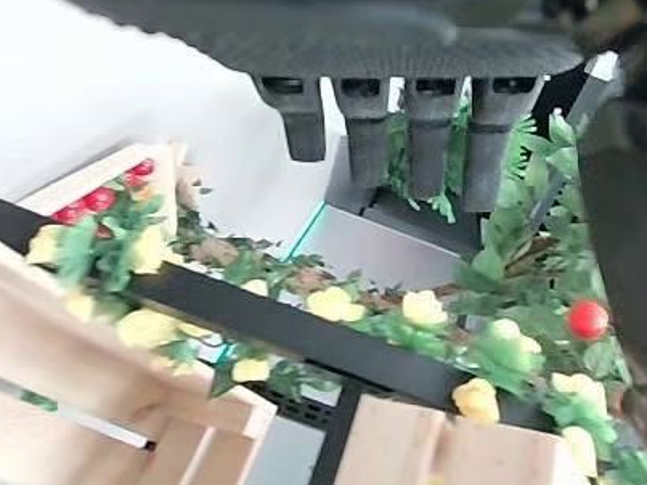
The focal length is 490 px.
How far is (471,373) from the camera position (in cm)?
32.0

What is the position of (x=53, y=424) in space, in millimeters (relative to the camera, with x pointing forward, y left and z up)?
(491, 246, -168)

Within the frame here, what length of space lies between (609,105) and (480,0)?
1.10 inches

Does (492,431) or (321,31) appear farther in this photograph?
(492,431)

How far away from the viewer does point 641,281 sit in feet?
0.238

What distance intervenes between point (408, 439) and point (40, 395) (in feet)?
1.121

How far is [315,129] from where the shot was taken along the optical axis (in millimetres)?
147

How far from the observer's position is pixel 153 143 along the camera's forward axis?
1.240 metres

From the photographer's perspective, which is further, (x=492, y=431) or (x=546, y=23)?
(x=492, y=431)

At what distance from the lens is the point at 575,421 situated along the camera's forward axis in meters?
0.303

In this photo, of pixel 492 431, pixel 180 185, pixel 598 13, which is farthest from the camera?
pixel 180 185

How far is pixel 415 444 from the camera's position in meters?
0.288

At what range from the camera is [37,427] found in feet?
1.564

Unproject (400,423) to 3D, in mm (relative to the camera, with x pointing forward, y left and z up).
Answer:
(303, -49, -114)

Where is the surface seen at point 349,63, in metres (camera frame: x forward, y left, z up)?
(0.067, -0.004, 0.025)

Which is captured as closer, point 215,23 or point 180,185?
point 215,23

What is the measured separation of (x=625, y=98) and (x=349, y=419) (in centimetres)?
29.8

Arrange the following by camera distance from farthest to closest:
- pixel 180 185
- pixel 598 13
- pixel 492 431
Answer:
1. pixel 180 185
2. pixel 492 431
3. pixel 598 13

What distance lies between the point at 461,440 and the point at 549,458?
49 millimetres

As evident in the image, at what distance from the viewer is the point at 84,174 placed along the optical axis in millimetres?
1042

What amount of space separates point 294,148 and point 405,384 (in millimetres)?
210

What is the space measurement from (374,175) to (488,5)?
0.126m

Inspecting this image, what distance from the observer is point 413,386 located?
317mm
